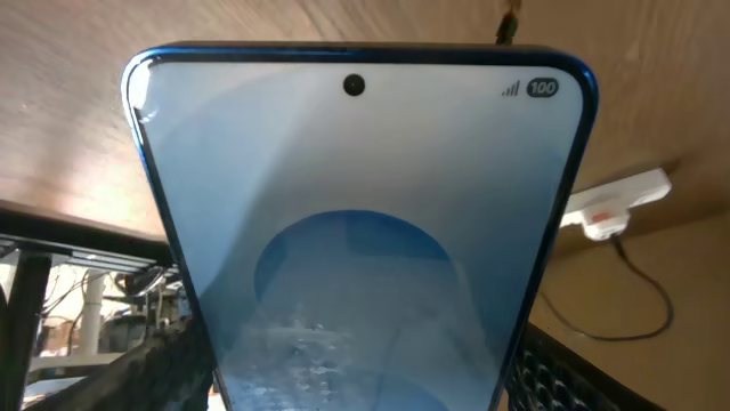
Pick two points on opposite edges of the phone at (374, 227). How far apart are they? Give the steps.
Physical span ≈ 7.7 cm
Edge pixels: (165, 226), (557, 228)
Span in pixels = √((557 - 165)² + (228 - 226)²) = 392 px
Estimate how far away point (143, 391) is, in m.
0.064
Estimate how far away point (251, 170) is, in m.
0.067
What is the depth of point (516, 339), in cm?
8.5
